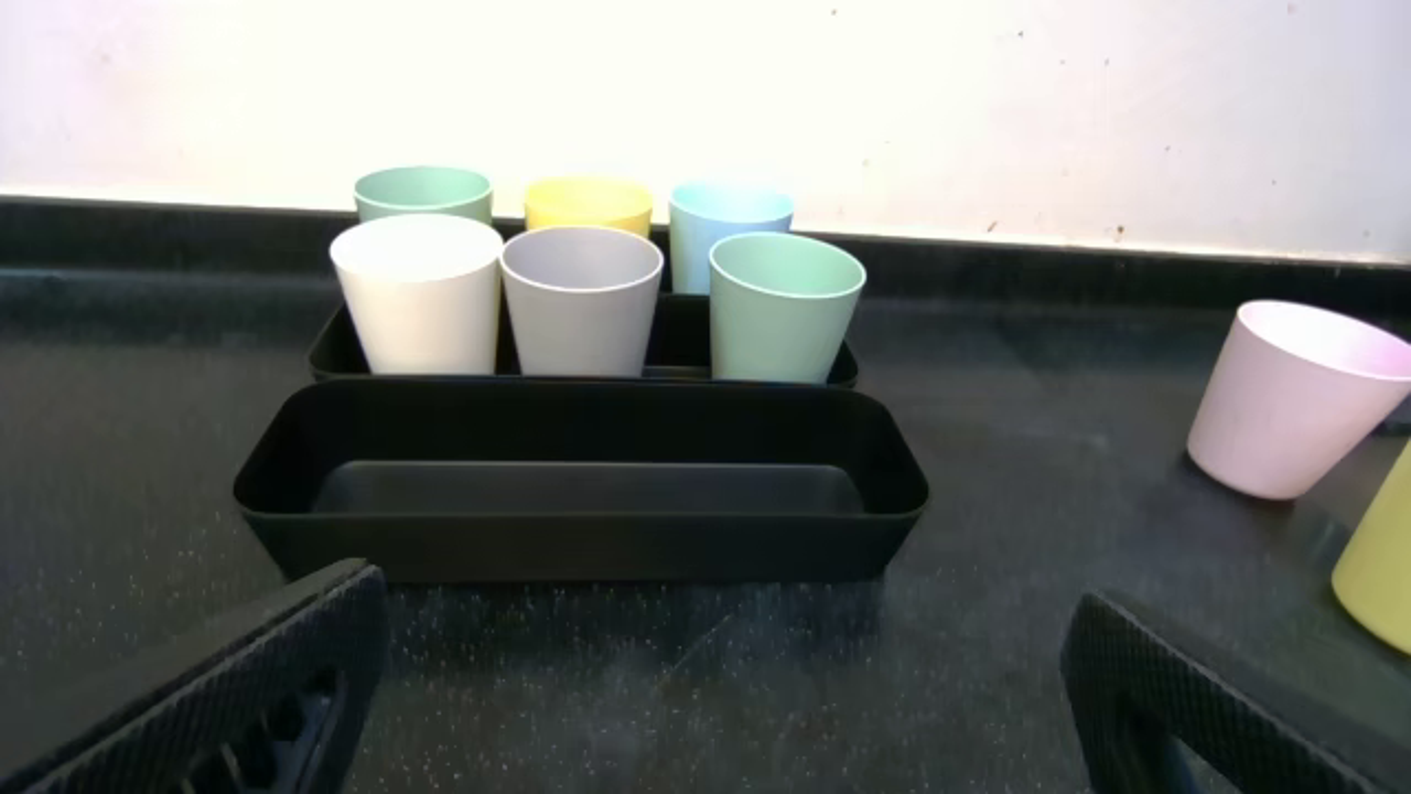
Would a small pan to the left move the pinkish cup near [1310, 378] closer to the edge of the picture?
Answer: yes
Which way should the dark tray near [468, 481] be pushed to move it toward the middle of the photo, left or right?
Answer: right
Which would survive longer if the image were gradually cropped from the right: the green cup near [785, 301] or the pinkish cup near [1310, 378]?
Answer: the green cup
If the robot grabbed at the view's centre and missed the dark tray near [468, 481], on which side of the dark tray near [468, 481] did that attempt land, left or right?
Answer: right
